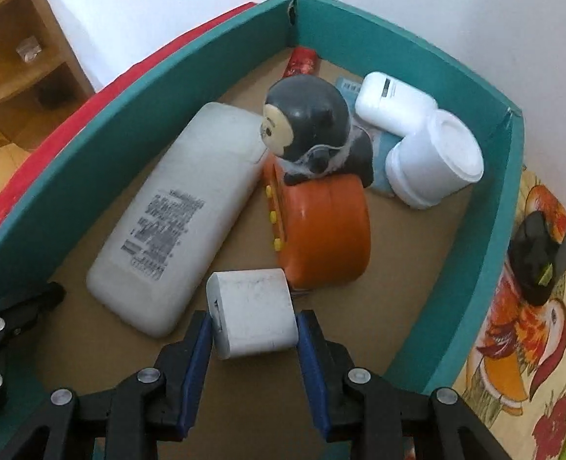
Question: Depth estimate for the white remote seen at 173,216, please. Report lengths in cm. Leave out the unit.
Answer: 14.0

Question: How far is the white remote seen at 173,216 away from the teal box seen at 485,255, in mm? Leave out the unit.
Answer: 144

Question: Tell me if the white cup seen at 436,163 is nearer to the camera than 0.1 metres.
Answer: no

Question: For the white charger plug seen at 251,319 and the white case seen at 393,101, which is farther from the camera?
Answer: white case

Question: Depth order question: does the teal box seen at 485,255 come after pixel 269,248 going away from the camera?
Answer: no

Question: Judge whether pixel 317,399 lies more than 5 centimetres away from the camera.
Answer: yes

